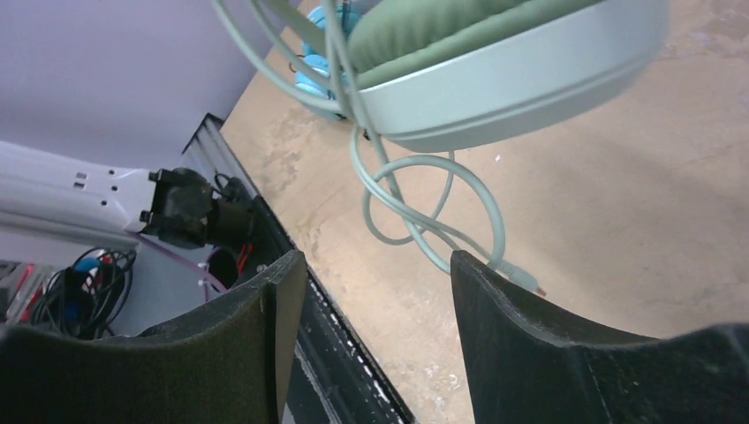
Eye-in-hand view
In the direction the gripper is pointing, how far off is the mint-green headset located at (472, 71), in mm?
9 millimeters
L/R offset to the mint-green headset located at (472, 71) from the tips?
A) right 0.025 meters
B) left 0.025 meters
A)
